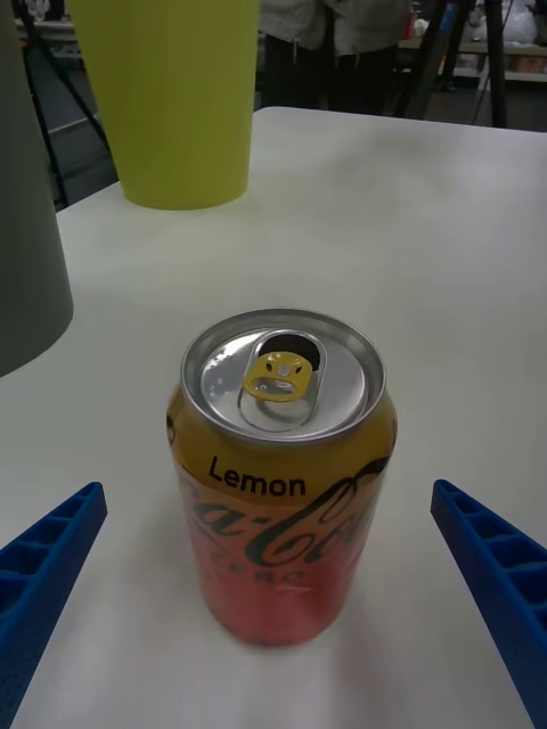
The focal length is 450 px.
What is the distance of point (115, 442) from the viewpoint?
259 mm

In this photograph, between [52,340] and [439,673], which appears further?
[52,340]

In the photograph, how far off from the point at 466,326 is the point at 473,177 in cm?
38.2

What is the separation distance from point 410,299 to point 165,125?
1.008ft

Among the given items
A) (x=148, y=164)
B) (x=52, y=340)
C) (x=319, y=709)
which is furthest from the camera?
(x=148, y=164)

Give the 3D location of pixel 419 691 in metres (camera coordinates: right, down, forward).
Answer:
(0.057, 0.125, 0.171)

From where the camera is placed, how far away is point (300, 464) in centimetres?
10.5

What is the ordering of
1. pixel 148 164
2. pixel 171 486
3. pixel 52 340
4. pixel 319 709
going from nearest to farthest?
pixel 319 709 < pixel 171 486 < pixel 52 340 < pixel 148 164

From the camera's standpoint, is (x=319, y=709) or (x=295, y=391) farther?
(x=319, y=709)

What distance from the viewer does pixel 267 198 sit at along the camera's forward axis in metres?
0.552

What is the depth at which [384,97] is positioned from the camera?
162.1 centimetres

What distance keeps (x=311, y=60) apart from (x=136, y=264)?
1.528 metres

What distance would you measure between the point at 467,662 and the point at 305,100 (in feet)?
6.042

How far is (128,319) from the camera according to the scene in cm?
35.1

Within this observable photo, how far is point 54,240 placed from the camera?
0.310 m

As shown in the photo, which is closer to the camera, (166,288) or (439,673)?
(439,673)

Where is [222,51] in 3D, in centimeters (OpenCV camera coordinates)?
(-4.7, -30.5, 42.9)

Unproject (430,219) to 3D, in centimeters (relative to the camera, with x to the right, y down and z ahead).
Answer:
(18.2, -17.0, 51.4)

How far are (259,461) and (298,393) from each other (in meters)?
0.020

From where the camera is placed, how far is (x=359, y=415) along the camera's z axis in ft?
0.371

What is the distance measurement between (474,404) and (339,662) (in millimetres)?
179

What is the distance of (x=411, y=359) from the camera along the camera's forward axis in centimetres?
32.2

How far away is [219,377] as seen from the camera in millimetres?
121
